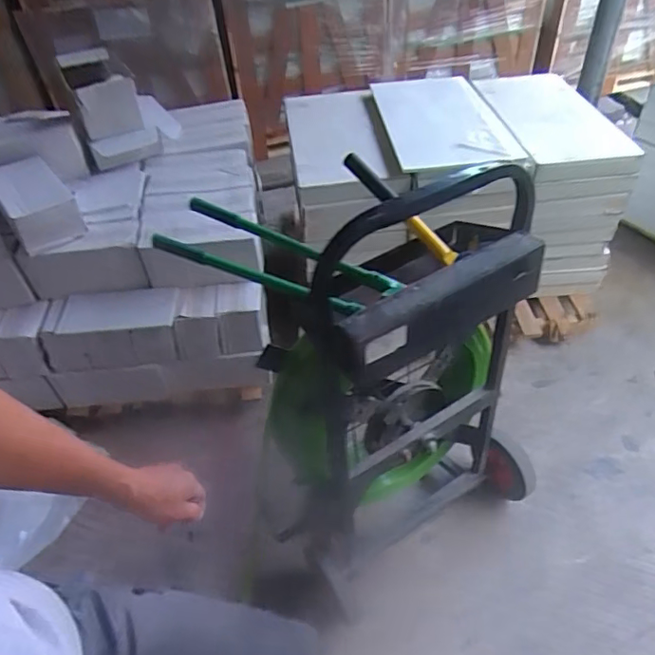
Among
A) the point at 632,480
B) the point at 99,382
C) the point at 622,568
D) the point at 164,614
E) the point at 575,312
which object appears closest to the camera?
the point at 164,614

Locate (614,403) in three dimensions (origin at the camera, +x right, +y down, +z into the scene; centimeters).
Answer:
(90.8, 24.2, 173.8)

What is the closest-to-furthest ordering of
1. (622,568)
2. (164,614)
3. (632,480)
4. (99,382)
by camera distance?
(164,614), (622,568), (632,480), (99,382)

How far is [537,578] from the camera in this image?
1363 mm

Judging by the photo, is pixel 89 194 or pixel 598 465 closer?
pixel 598 465

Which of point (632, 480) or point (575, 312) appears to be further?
point (575, 312)

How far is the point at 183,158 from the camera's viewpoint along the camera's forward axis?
6.463ft

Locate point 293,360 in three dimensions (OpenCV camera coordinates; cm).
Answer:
(-6.8, 6.6, 111.0)

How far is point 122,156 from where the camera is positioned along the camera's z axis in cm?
191.7

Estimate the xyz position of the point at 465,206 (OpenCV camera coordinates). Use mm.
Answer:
(419, -367, 1666)

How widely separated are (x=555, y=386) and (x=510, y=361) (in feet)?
0.534

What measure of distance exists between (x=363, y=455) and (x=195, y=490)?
51.0cm

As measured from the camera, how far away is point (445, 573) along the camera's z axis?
1.371 metres

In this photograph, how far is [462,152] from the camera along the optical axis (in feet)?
5.695

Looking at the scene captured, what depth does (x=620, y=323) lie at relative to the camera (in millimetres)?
1947

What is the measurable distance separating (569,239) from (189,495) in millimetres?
1594

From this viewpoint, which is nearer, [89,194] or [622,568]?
[622,568]

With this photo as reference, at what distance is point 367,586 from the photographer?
1340 millimetres

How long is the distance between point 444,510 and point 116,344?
104.8 cm

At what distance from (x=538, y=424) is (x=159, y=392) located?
47.26 inches

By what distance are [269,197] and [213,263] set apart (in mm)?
1934

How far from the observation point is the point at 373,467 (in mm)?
1143

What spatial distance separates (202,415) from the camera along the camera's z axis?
1796mm
